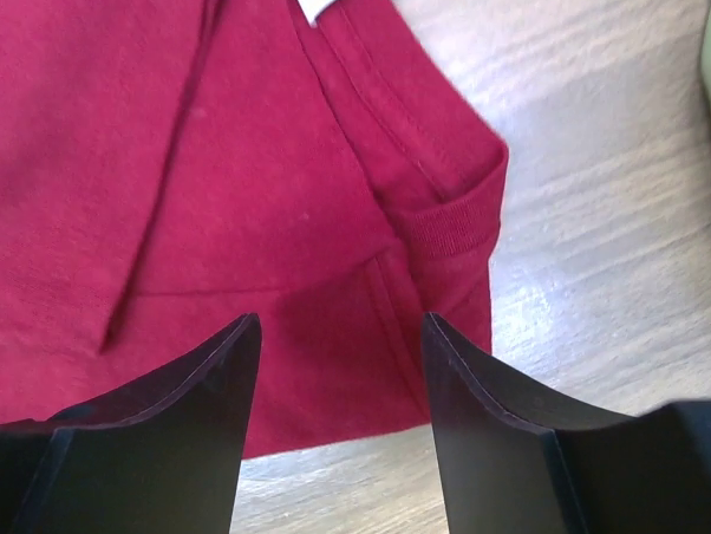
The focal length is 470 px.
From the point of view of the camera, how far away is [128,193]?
0.168 meters

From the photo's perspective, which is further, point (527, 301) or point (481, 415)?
point (527, 301)

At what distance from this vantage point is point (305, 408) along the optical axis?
178 millimetres

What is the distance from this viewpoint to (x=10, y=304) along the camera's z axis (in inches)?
6.86

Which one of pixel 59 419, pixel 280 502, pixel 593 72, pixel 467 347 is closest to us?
pixel 59 419

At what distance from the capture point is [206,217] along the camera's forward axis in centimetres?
17.0

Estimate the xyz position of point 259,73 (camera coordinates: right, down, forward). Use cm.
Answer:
(-3.4, -6.8, 16.1)

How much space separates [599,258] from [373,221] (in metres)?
0.085

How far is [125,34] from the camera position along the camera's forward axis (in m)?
0.161

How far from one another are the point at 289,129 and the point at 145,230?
0.065 m

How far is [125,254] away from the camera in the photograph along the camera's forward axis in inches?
6.73

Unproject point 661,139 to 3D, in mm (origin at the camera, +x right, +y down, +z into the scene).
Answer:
(111, -46, 165)

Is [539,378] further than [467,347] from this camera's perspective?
Yes

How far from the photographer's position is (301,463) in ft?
0.612

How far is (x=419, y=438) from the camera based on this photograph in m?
0.184

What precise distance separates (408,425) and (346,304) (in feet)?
0.174

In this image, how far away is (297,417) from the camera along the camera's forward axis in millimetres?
178

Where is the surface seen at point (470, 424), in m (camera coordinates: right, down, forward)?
(0.021, 0.029, 0.085)

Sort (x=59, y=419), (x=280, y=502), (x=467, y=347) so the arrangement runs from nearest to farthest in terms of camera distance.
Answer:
(x=59, y=419) → (x=467, y=347) → (x=280, y=502)

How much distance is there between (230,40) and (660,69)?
15.2cm

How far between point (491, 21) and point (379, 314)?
0.111m

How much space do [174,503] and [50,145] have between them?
145mm
